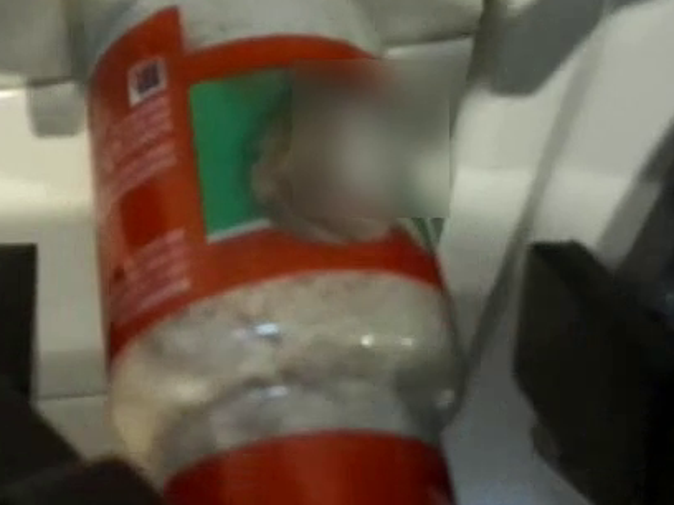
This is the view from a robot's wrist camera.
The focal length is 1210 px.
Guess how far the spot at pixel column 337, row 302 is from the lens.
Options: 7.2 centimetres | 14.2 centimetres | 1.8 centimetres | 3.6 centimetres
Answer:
14.2 centimetres
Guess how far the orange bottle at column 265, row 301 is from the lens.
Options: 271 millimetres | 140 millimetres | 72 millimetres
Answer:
140 millimetres
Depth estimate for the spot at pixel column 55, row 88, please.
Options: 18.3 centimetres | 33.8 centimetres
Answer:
18.3 centimetres
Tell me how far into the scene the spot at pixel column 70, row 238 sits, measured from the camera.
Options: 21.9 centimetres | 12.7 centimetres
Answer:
21.9 centimetres
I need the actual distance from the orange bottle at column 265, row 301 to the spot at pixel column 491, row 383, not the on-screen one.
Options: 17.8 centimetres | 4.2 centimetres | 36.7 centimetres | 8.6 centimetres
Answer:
17.8 centimetres
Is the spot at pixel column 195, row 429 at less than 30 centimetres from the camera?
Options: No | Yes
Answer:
Yes
